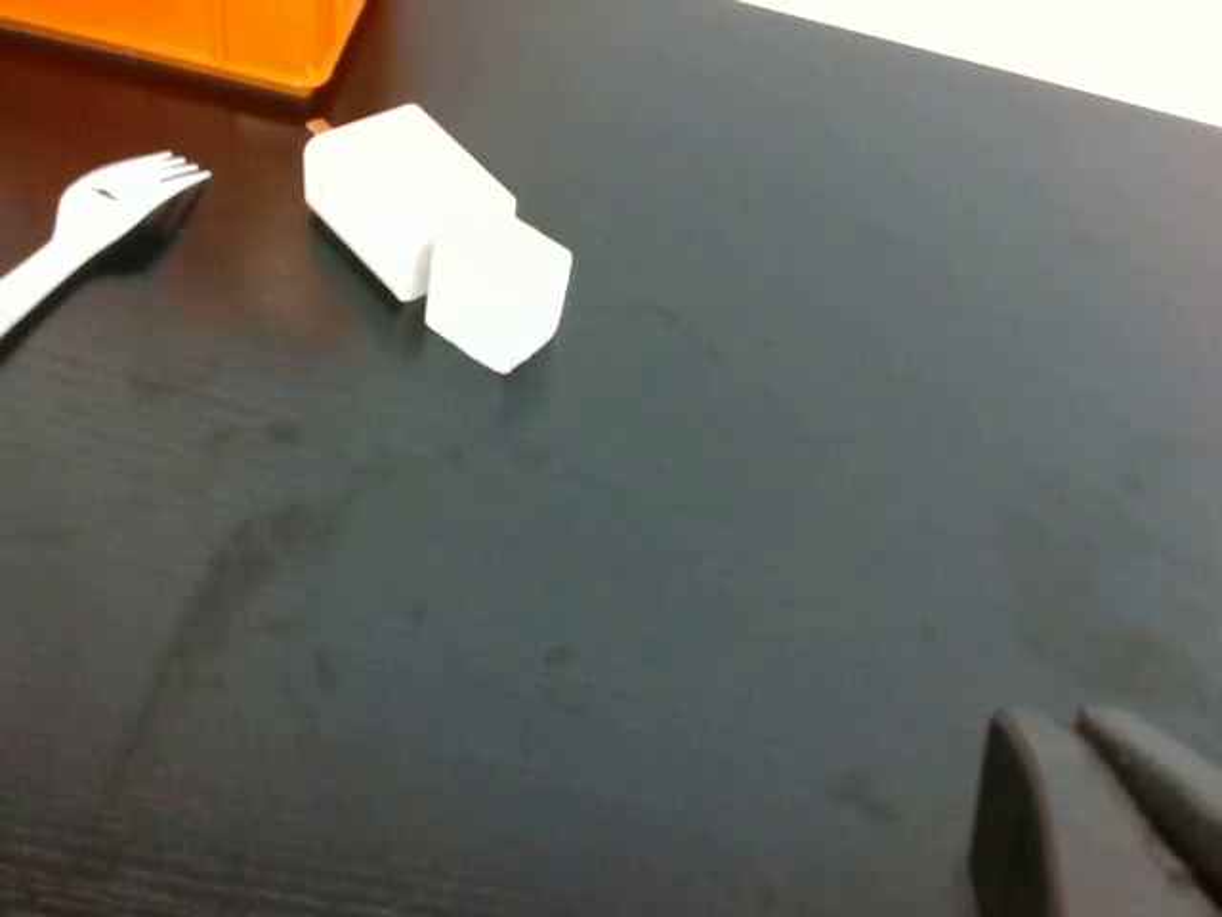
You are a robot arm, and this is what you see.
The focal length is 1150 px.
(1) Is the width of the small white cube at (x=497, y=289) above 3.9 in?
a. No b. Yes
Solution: a
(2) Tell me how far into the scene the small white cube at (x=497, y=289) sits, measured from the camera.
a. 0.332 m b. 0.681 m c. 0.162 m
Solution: a
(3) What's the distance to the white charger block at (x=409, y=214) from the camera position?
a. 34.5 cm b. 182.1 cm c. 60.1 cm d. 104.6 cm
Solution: a
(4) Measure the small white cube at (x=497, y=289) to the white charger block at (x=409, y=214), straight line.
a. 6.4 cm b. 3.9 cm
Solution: b
